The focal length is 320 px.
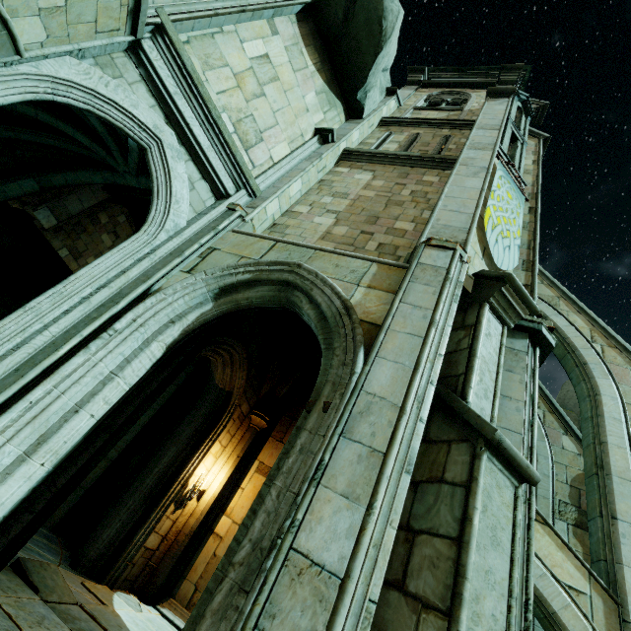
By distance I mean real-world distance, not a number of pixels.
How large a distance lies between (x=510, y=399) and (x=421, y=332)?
6.01 feet

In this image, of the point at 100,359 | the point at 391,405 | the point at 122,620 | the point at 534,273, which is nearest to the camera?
the point at 391,405

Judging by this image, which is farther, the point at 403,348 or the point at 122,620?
the point at 122,620

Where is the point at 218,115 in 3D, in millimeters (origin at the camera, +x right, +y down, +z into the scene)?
(-1906, -3918, 6191)

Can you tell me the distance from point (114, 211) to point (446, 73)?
20862 millimetres

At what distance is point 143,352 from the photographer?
14.2 feet

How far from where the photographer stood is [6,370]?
3840 millimetres

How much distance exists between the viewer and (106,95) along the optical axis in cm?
494

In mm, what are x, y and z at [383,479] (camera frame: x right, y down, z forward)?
(566, 1376, 2645)

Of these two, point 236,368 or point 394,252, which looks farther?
point 236,368

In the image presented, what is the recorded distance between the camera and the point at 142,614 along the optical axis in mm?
5969

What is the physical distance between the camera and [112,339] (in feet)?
13.8

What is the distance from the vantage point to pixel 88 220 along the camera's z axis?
12648 millimetres

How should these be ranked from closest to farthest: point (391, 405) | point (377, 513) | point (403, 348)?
1. point (377, 513)
2. point (391, 405)
3. point (403, 348)

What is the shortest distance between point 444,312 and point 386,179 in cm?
556

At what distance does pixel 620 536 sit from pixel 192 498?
945cm

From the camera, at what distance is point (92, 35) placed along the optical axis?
4641 mm

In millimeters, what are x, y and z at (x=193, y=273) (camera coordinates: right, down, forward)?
(-2017, -694, 5227)

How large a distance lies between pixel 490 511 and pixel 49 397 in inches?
189

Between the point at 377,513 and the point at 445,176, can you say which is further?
the point at 445,176

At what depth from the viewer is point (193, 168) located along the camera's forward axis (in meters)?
6.23

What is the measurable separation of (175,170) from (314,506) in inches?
234

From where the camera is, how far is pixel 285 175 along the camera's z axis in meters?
7.81
